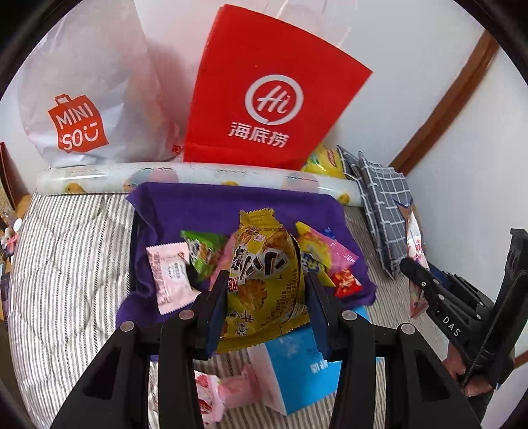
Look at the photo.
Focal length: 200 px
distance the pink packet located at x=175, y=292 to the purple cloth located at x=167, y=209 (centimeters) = 12
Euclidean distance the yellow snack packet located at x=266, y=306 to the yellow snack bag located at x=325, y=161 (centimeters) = 41
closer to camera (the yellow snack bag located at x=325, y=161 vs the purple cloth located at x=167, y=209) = purple cloth
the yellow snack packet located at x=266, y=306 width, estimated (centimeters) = 4
